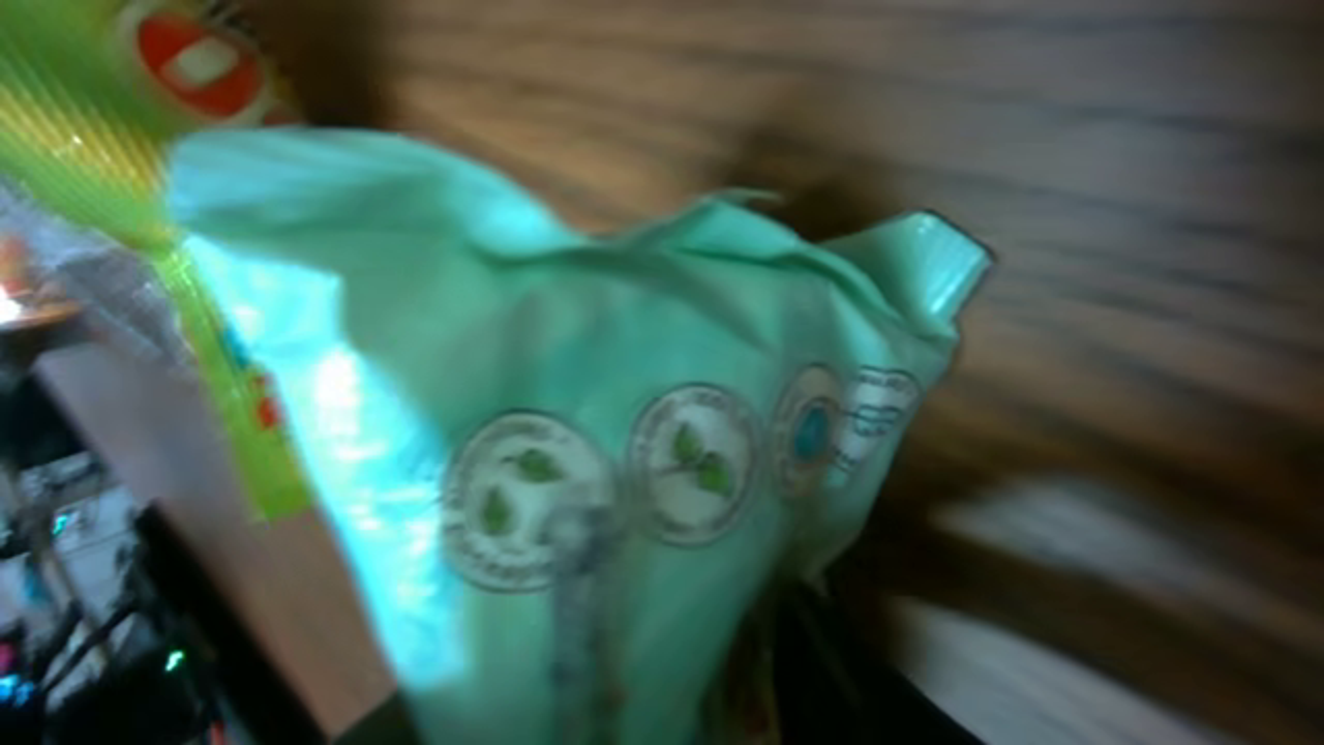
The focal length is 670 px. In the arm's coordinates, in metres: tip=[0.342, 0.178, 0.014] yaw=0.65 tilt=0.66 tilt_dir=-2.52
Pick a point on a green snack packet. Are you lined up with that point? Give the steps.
Green snack packet: pixel (600, 412)
Spot straight below the gripper: (747, 530)
Offset right in the image ≈ 0.008 m (as if seen from straight overhead; perspective puts the point's pixel left of the landing spot)
Offset up in the image ≈ 0.043 m
Image right, in the arm's axes = (cos(yaw), sin(yaw)) = (cos(0.65), sin(0.65)) = (0.796, 0.605)
Image up, in the arm's axes = (-sin(yaw), cos(yaw)) = (-0.605, 0.796)
Move = offset right * image right + offset up * image up = 0.008 * (0.796, 0.605) + 0.043 * (-0.605, 0.796) = (-0.020, 0.039) m
Target = tip + move = (0.342, 0.178) + (-0.020, 0.039) = (0.322, 0.217) m
Distance to move = sqrt((-0.020)^2 + 0.039^2) = 0.044 m
Lined up (within 0.02 m)? 0.044 >= 0.02, so no
